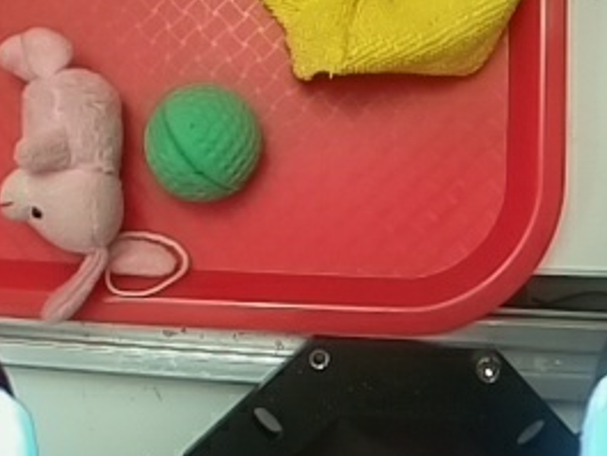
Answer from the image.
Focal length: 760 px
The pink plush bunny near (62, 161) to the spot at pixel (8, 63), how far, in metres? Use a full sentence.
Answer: Going straight from the pink plush bunny near (62, 161) to the spot at pixel (8, 63) covers 0.045 metres.
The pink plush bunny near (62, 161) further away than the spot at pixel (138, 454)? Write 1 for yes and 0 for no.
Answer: 0
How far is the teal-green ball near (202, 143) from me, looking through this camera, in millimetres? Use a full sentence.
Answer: The depth of the teal-green ball near (202, 143) is 238 millimetres.
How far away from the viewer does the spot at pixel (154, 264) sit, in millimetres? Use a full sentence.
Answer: From the viewpoint of this photo, the spot at pixel (154, 264) is 261 millimetres away.
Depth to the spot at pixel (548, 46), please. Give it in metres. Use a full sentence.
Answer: The estimated depth of the spot at pixel (548, 46) from the camera is 0.249 metres.
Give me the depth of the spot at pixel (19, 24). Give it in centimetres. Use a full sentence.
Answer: The camera is separated from the spot at pixel (19, 24) by 26.0 centimetres.
